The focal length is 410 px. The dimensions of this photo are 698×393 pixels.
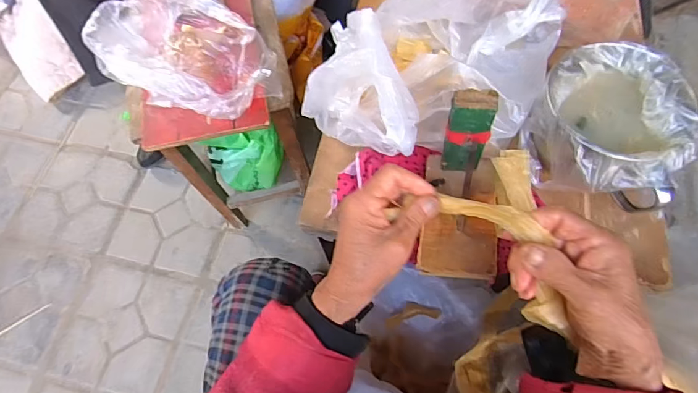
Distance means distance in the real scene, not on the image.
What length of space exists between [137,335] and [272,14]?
697mm

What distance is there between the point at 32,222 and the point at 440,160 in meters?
1.01

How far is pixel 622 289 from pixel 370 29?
0.28 metres

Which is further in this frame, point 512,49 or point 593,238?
point 512,49

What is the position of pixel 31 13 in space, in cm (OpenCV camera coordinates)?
(-80.1, -46.4, 106.5)

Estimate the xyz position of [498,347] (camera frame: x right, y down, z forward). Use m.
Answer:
(0.169, 0.170, 0.466)

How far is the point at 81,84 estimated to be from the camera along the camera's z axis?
114.9cm

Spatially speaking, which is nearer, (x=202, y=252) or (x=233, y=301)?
(x=233, y=301)

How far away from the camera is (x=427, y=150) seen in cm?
48.5

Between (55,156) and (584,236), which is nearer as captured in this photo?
(584,236)

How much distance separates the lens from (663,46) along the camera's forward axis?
1078 mm

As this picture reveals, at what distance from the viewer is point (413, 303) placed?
0.57 meters

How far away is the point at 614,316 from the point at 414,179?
0.557 feet

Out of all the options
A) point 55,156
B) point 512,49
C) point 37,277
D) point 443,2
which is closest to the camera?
point 443,2

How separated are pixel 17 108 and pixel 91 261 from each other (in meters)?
0.52

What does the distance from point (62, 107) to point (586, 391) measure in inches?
51.48

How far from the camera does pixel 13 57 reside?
3.803ft

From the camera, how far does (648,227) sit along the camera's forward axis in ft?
1.39

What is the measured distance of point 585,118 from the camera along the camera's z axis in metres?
0.42

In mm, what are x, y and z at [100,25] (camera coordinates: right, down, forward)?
(-305, -210, 515)

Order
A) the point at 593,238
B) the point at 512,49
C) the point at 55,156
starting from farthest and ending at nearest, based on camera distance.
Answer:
the point at 55,156
the point at 512,49
the point at 593,238

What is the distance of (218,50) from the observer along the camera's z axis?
531 millimetres

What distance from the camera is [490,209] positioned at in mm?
311
